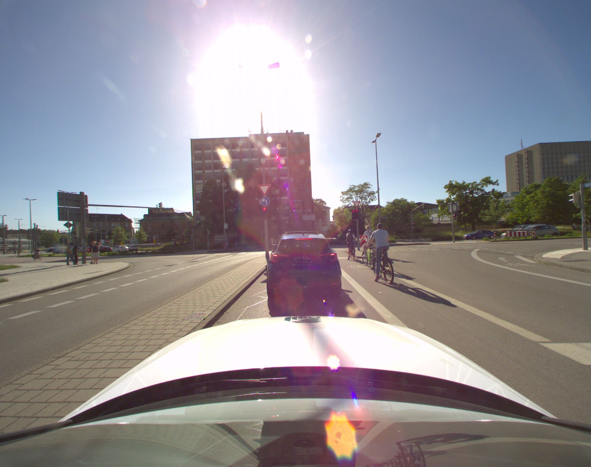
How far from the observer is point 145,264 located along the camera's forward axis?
15.4m

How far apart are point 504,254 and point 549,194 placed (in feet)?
175

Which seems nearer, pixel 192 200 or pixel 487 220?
pixel 487 220

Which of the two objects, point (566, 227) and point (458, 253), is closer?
point (458, 253)

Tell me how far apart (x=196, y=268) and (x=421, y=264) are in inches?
433

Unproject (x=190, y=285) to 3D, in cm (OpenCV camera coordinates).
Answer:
(-346, 166, 702)

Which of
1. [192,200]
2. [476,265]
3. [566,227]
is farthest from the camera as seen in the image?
[192,200]

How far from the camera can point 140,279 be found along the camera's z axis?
8739 mm

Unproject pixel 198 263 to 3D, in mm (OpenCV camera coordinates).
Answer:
(-6184, 1922, 13579)

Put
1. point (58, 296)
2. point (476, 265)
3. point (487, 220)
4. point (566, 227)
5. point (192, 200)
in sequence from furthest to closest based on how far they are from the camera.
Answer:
point (192, 200), point (566, 227), point (487, 220), point (476, 265), point (58, 296)

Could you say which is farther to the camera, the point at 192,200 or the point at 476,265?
the point at 192,200

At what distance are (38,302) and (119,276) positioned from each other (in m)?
4.67

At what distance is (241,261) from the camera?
43.1 feet

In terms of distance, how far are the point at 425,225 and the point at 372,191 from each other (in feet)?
89.1

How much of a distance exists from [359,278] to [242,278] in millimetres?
3882

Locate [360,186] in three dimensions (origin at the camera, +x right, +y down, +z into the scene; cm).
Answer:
(1833, -1363, 6684)

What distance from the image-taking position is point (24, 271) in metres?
15.1

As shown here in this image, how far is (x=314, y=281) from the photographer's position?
4.96m

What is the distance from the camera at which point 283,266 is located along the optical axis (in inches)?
196

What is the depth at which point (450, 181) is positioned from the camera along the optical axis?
4560 cm

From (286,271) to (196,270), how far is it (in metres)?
7.29

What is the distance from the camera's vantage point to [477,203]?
4178 centimetres

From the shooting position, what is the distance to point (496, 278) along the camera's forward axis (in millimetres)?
6995
